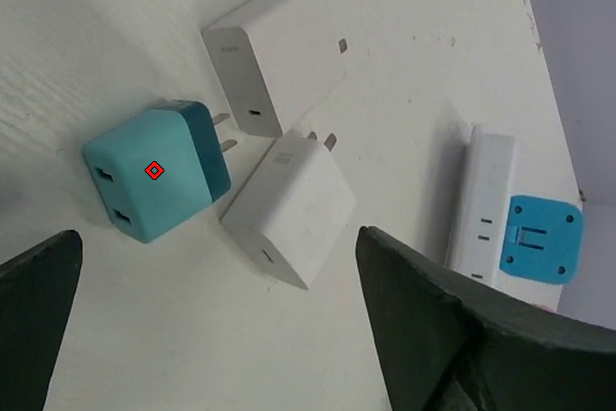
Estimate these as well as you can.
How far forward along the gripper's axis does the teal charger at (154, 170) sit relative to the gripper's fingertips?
3 centimeters
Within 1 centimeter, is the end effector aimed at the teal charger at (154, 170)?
Nope
